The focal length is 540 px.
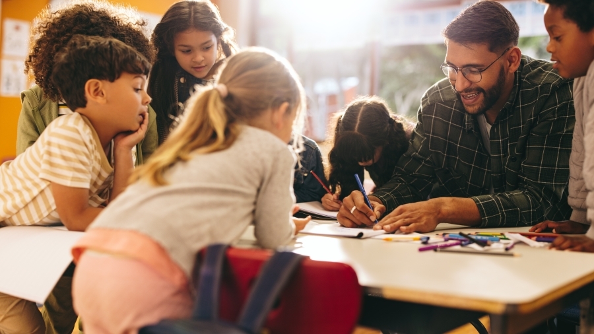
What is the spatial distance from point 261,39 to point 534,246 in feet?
14.3

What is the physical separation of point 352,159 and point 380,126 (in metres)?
0.18

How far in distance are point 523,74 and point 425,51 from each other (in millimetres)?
2728

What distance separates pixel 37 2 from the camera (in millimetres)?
3875

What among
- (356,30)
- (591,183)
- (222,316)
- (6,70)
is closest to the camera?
(222,316)

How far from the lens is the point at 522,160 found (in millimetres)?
1921

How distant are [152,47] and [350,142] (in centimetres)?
82

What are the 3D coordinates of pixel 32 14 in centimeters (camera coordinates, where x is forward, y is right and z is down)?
(388, -190, -109)

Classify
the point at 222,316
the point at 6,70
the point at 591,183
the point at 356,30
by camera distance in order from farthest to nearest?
the point at 356,30, the point at 6,70, the point at 591,183, the point at 222,316

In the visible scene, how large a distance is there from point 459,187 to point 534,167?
378 mm

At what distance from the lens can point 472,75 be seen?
198cm

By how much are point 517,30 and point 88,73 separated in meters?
1.52

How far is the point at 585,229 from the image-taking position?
1600mm

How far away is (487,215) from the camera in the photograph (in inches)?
67.6

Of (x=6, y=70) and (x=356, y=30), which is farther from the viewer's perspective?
(x=356, y=30)

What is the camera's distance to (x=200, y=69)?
87.4 inches

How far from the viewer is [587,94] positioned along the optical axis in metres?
1.50

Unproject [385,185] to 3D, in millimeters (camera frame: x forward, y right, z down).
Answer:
(2111, 346, 73)

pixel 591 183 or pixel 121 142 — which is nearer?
pixel 591 183

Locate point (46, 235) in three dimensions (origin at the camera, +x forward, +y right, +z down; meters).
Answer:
(1.41, -0.65, 0.18)

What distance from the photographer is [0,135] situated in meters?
3.81

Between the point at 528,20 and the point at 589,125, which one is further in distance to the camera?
the point at 528,20

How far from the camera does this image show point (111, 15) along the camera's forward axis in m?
1.82
